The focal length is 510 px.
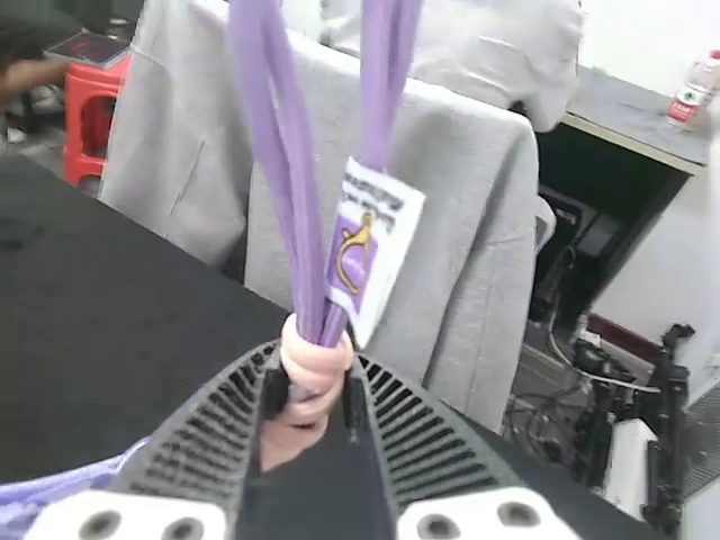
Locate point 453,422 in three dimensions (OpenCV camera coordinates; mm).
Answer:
(17, 30, 99)

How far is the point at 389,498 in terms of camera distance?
8.5 centimetres

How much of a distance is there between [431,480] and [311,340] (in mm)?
45

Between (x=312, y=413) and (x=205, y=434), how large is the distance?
0.033 meters

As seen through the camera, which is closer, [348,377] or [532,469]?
[348,377]

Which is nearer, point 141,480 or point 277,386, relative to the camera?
point 141,480

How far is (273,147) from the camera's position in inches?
4.16

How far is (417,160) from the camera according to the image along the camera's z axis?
0.507 m

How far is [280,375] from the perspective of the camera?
0.390 feet

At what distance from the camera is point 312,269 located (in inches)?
4.50

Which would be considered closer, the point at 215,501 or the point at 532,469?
the point at 215,501

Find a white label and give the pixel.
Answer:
(367, 231)

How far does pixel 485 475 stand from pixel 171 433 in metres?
0.056

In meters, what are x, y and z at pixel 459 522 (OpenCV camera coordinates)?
(0.014, 0.038, 0.076)

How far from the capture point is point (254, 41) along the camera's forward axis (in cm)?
9.6

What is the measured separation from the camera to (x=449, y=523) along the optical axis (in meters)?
0.076

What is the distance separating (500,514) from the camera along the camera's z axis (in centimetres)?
7.7
